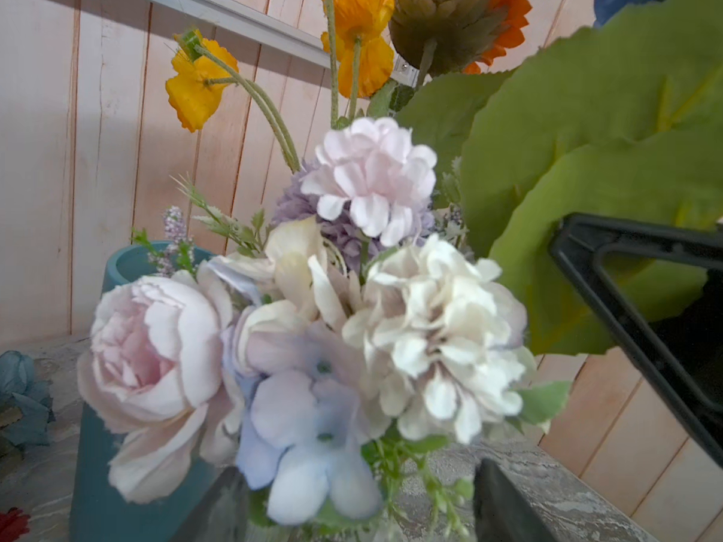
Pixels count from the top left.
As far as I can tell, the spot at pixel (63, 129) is forty-one centimetres from the camera.
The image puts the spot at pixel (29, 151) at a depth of forty centimetres.
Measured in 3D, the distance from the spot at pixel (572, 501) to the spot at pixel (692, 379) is forty-seven centimetres.
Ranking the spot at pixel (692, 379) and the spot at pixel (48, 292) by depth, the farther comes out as the spot at pixel (48, 292).
